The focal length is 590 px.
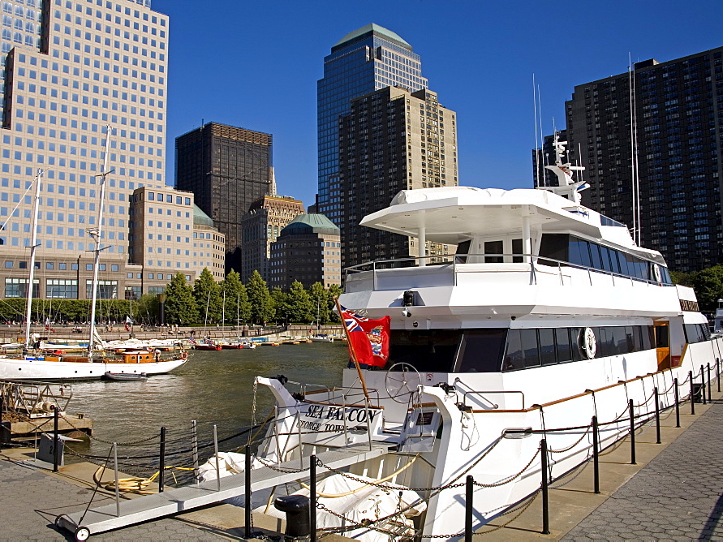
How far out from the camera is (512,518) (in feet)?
29.2

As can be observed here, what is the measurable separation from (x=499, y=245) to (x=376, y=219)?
3757 millimetres

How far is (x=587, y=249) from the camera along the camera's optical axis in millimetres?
15985

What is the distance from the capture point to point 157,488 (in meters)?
12.1

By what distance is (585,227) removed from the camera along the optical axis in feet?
49.9

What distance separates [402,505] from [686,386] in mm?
16809

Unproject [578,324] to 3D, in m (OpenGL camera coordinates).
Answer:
(5.23, -1.30, -14.19)

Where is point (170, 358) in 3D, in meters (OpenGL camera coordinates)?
(-17.00, -7.78, -51.91)

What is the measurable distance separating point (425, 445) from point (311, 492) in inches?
128

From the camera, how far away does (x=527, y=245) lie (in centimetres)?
1333

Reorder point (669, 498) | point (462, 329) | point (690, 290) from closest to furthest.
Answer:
point (669, 498) → point (462, 329) → point (690, 290)

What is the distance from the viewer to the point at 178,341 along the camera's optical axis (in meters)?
76.9

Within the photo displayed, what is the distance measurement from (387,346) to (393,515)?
12.7ft

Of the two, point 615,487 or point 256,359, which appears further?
point 256,359

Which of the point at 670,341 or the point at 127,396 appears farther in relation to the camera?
the point at 127,396

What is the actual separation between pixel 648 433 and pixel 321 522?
31.7 ft

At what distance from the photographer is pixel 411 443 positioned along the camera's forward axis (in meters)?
10.2

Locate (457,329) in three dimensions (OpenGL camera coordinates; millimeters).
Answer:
(1950, -1200, -11976)

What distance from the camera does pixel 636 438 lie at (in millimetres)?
14141

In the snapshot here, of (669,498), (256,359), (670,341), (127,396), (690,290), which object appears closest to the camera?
(669,498)

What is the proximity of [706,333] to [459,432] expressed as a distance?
2390 cm

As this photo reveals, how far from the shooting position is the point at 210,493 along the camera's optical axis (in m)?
8.76

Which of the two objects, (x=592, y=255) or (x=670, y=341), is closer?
(x=592, y=255)
